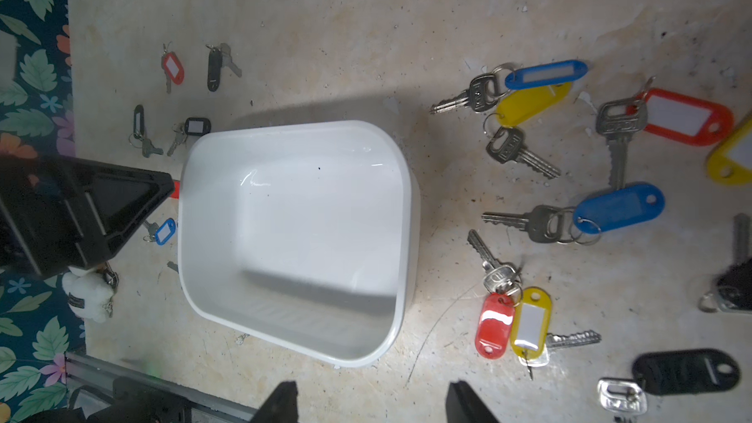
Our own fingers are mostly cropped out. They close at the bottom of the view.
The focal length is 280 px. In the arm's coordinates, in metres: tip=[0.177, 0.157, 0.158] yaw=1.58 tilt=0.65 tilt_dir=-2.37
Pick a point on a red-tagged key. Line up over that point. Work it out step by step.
Red-tagged key: pixel (491, 341)
Where the gripper would land: (448, 304)
Gap right in the image ≈ 0.033 m
Gap up in the image ≈ -0.022 m
Image right, in the arm's axes = (cos(yaw), sin(yaw)) = (cos(1.58), sin(1.58)) = (-0.009, 1.000)
Image up, in the arm's axes = (-sin(yaw), cos(yaw)) = (-1.000, -0.009)
Move = gap right · image right + gap up · image up = 0.033 · (-0.009, 1.000) + (-0.022) · (-1.000, -0.009) = (0.022, 0.033) m
Goal = tip + move = (0.177, 0.157) + (0.022, 0.033) = (0.199, 0.190) m
Length of the move = √(0.022² + 0.033²) = 0.040 m
Lined up before moving (within 0.02 m)? 0.040 ≥ 0.02, so no
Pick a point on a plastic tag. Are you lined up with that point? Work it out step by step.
Plastic tag: pixel (631, 206)
Where the gripper would land: (448, 304)
Gap right in the image ≈ 0.111 m
Gap up in the image ≈ 0.071 m
Image right, in the arm's axes = (cos(yaw), sin(yaw)) = (cos(1.58), sin(1.58)) = (-0.009, 1.000)
Image up, in the arm's axes = (-sin(yaw), cos(yaw)) = (-1.000, -0.009)
Move = gap right · image right + gap up · image up = 0.111 · (-0.009, 1.000) + 0.071 · (-1.000, -0.009) = (-0.072, 0.110) m
Goal = tip + move = (0.177, 0.157) + (-0.072, 0.110) = (0.105, 0.267) m
Length of the move = √((-0.072)² + 0.110²) = 0.131 m
Lined up (within 0.02 m)? 0.131 ≥ 0.02, so no
